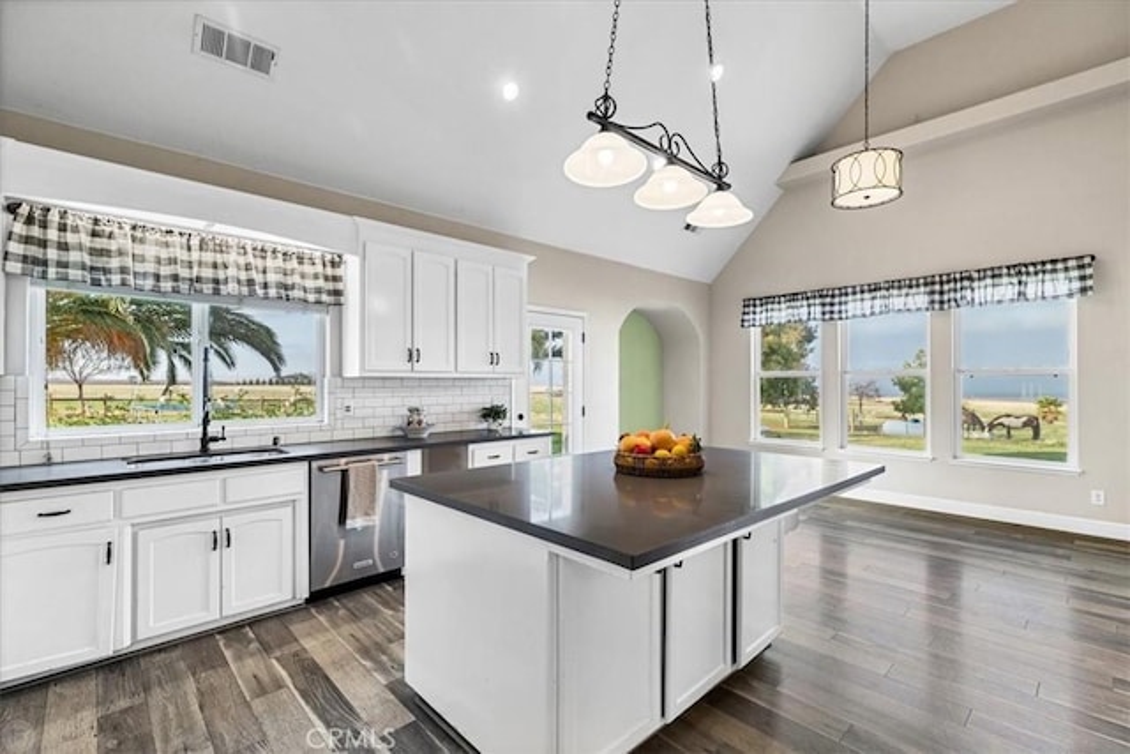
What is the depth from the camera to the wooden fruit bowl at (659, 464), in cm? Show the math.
Opposite edges: (614, 465), (704, 466)
Actual size parallel to the image plane ~ 36.6 cm
Apparent size = sqrt((704 - 614)**2 + (466 - 465)**2) = 90 px
Focal length ~ 540 px
Depth = focal length * actual size / apparent size = 540 * 36.6 / 90 = 219.6 cm
